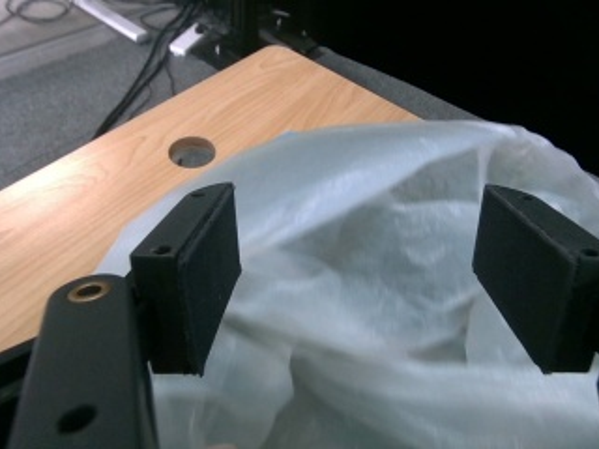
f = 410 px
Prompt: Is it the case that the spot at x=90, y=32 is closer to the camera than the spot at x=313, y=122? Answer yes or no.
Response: No.

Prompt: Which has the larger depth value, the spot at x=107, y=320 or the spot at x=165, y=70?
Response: The spot at x=165, y=70.

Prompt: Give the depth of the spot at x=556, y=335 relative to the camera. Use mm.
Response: 76 millimeters.

